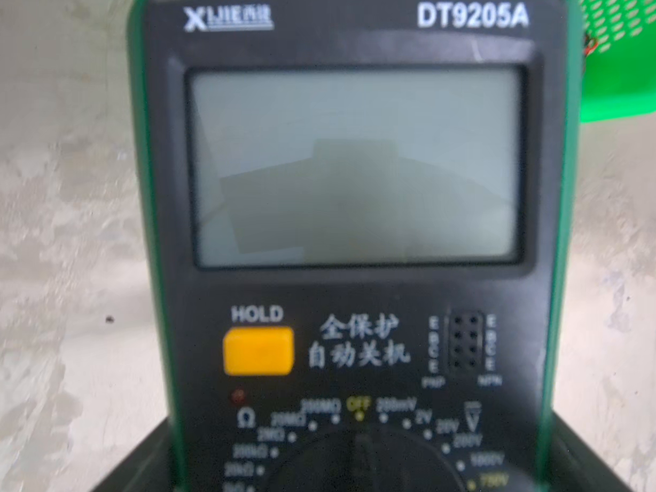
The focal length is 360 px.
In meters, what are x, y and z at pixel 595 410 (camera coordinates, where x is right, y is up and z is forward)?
(0.246, -0.140, 0.315)

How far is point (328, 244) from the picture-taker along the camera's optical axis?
6.8 centimetres

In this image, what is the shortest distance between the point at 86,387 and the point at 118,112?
166mm

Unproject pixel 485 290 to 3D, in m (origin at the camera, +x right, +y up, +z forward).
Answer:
(0.030, -0.008, 0.066)

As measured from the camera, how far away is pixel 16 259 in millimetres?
242

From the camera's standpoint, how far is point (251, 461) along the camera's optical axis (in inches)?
2.93

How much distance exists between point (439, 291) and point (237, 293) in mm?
38

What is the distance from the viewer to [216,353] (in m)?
0.07

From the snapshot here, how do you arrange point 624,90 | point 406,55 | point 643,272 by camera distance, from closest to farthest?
point 406,55 < point 624,90 < point 643,272

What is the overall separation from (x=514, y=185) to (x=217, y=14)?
6.0cm

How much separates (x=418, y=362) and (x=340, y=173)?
37mm

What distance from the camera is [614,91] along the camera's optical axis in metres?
0.25

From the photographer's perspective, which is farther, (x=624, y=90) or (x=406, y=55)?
(x=624, y=90)

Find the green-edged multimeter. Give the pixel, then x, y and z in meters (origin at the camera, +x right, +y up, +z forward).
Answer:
(356,170), at (0.006, 0.013, 0.066)

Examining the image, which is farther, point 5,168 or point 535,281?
point 5,168

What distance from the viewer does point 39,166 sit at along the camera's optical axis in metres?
0.24

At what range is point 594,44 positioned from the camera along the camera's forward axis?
10.63 inches

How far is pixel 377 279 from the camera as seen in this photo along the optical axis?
0.07m
